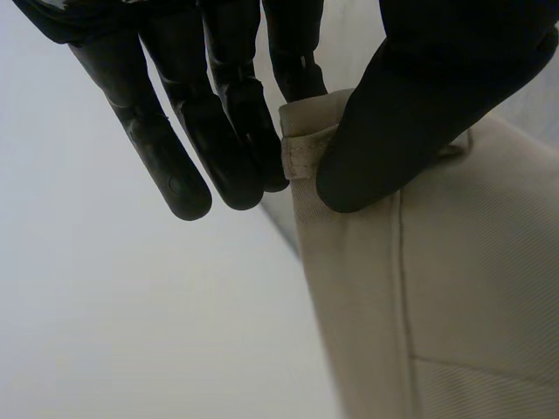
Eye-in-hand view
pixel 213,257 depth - 69 centimeters
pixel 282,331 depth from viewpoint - 63 centimeters
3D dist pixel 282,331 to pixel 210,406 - 20 centimeters
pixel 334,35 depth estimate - 63 centimeters
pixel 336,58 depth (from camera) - 63 centimeters
